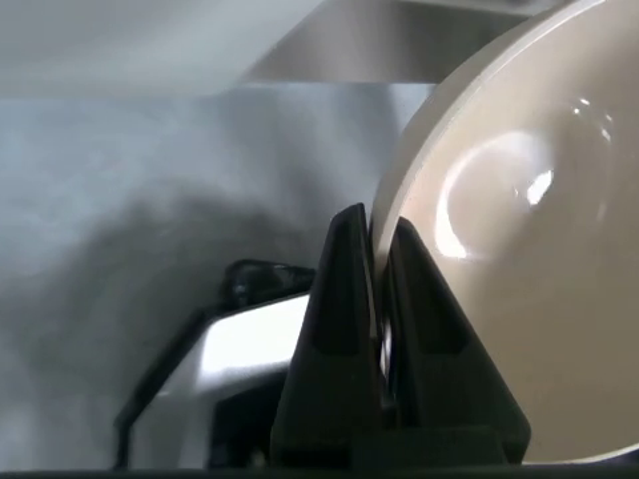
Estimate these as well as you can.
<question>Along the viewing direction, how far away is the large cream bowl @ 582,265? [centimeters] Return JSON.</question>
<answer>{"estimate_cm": 18.3}</answer>
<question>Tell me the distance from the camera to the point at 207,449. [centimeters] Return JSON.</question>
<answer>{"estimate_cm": 50.1}</answer>
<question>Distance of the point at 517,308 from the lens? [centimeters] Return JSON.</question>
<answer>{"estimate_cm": 18.5}</answer>
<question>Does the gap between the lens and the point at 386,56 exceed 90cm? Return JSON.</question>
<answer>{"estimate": false}</answer>
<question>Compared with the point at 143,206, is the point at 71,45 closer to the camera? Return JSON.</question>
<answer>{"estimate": true}</answer>
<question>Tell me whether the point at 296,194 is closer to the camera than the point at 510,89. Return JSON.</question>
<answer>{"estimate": false}</answer>
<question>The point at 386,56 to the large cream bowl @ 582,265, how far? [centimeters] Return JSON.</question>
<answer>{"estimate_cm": 64.1}</answer>
